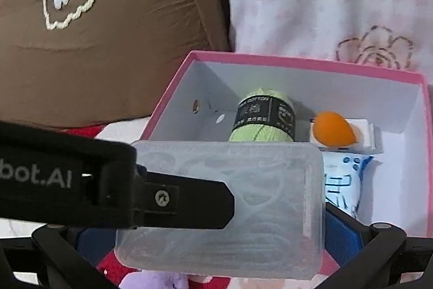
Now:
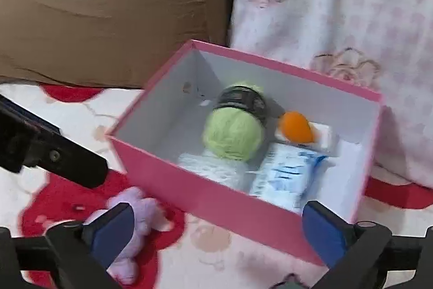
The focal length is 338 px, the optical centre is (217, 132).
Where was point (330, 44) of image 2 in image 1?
[353, 25]
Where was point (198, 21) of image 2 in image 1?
[193, 28]
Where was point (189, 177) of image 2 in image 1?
hidden
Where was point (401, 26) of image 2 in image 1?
out of view
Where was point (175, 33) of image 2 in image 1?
[170, 47]
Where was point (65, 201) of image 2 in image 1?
hidden
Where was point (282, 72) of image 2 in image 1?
[305, 69]
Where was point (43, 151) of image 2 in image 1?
moved
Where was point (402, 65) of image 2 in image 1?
out of view
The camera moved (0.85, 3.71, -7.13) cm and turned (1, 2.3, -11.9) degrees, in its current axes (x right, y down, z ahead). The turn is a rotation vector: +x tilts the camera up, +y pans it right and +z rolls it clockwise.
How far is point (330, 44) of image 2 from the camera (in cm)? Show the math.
In image 1: (353, 25)
Lens distortion: too large to triangulate
Depth ≈ 42.8 cm
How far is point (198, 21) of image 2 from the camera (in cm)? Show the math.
In image 1: (193, 28)
Lens distortion: small
Without the rotation = (193, 28) rotated by (-1, -2.3, 11.9) degrees = (201, 30)
Shift in y = 30 - 21 = 9 px, too small to triangulate
Depth ≈ 49.7 cm
